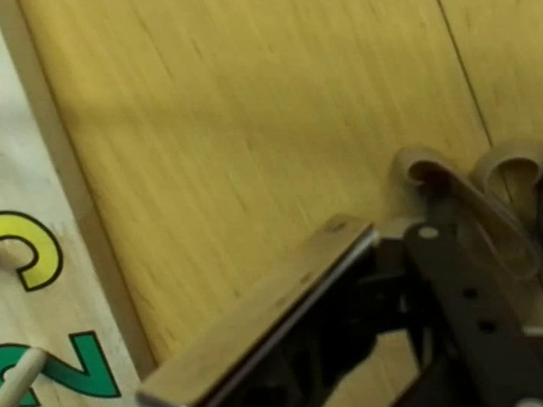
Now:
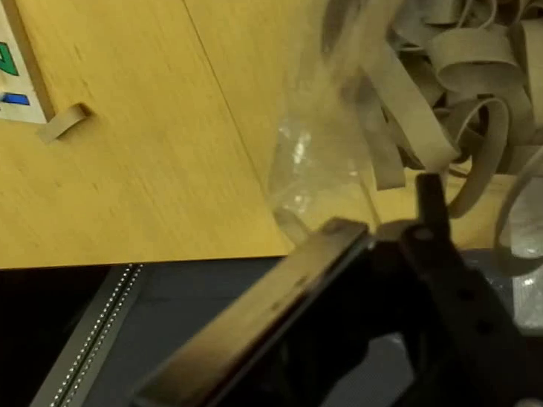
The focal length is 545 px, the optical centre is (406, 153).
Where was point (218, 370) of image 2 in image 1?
on the gripper
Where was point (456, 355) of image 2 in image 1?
on the gripper
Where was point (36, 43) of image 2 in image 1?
[152, 311]
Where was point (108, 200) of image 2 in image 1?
out of view
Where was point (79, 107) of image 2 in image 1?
out of view
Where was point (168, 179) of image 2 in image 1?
out of view
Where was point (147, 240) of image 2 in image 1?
out of view
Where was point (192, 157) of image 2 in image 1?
out of view
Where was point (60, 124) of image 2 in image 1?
out of view
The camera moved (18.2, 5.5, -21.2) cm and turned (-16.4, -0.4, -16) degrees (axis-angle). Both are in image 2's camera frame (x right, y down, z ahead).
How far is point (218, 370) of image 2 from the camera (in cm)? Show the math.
Match in image 1: it moves with the camera, so can't triangulate
Depth by eye ≈ 8.5 cm
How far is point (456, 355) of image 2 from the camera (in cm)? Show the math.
Match in image 1: it moves with the camera, so can't triangulate
Depth by eye ≈ 8.4 cm
